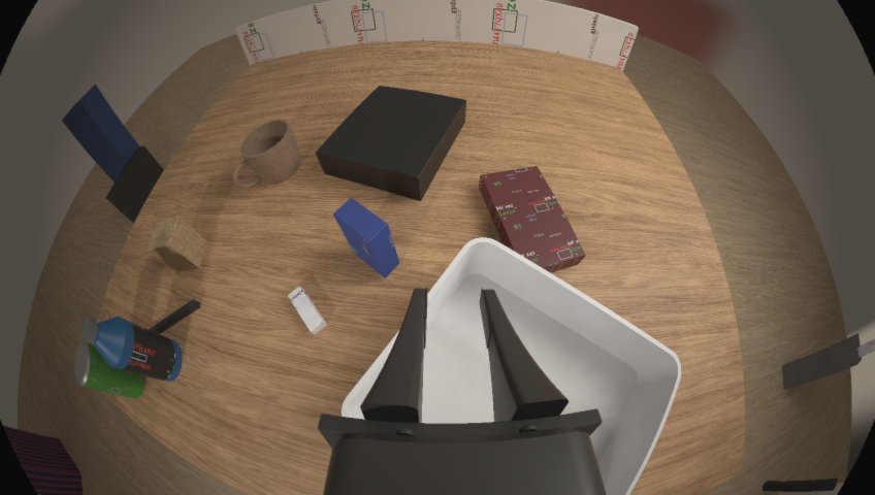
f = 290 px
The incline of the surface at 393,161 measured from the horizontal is 0 degrees.
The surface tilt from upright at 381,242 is 0 degrees.
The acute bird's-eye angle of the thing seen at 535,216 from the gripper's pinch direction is 75 degrees.
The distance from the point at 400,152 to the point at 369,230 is 15.9 centimetres.
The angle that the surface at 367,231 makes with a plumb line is 89 degrees.
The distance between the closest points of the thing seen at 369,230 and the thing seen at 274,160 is 19.2 centimetres.
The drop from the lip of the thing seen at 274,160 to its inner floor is 7.3 centimetres.
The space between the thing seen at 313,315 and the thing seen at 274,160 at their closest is 20.3 centimetres.
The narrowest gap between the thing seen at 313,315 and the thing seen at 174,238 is 20.0 centimetres.
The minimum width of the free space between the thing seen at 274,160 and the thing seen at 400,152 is 5.1 centimetres.
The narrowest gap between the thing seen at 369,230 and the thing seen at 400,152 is 8.1 centimetres.
